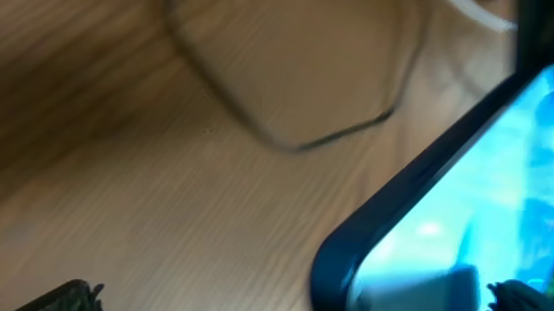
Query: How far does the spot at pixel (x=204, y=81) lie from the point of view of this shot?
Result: 34cm
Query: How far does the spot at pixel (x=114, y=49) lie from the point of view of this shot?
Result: 31cm
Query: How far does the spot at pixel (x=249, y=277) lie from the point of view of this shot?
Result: 31cm
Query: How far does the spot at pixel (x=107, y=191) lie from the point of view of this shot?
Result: 28cm
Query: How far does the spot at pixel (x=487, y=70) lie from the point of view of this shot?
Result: 53cm
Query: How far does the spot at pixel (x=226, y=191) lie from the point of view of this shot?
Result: 32cm
